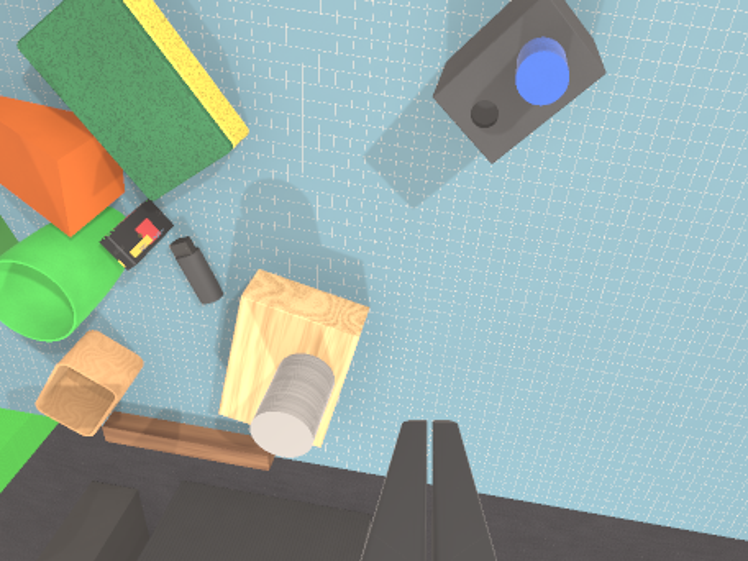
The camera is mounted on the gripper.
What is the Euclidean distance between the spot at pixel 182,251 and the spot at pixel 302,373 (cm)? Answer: 11.3
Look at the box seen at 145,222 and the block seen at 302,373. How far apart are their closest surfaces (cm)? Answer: 6.1
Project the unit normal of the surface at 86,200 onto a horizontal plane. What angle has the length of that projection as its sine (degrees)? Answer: 90
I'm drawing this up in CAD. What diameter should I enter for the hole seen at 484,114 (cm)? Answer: 1.3
